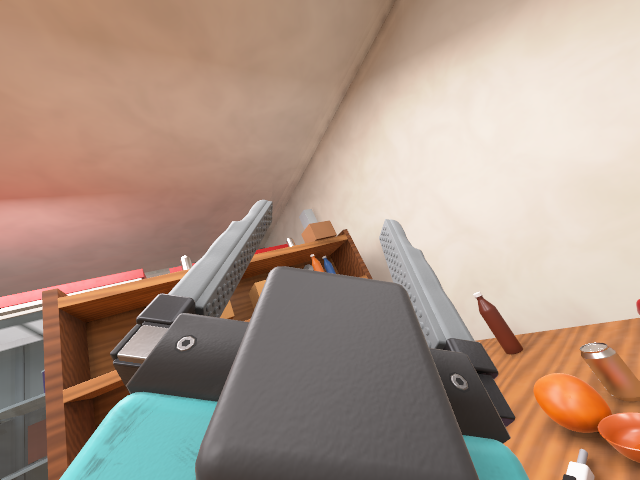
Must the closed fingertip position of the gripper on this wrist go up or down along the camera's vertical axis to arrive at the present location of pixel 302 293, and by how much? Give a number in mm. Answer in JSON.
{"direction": "down", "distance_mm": 25}

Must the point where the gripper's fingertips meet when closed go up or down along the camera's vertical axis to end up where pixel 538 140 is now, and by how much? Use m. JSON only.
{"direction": "up", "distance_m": 0.532}

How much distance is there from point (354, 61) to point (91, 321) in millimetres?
2730

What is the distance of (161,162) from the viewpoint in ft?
7.013

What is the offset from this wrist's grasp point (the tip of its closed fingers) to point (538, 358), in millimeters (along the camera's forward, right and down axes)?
(722, 848, 477)

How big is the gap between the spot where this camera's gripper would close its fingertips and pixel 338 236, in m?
1.844

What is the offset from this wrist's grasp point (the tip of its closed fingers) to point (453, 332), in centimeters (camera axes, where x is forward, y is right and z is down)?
(-8.6, 4.2, 4.8)

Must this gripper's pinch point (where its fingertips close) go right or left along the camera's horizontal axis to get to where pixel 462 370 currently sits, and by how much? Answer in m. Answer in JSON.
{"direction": "right", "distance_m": 0.031}

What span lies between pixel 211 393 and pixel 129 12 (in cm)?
203.1

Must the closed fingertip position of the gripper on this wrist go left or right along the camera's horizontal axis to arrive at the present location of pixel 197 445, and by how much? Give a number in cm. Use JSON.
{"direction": "left", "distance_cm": 2.7}

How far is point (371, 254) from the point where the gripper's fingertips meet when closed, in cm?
232.0

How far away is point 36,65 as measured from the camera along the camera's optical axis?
1.280 m

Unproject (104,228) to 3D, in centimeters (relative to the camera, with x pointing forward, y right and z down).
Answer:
(257.4, -243.3, -13.0)

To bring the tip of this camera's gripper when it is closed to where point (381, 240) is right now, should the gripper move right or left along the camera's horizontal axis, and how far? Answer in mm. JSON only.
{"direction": "right", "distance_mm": 39}

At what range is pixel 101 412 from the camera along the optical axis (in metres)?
1.168

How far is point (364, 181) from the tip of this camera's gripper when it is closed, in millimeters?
2268

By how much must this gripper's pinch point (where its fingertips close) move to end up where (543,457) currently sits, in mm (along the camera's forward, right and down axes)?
(349, 501, 507)

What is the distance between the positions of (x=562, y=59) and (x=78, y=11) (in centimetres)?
246.8

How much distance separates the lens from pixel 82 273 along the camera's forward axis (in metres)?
3.139

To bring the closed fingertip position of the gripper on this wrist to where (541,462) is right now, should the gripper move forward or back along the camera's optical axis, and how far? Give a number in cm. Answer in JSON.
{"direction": "forward", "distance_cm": 34.0}
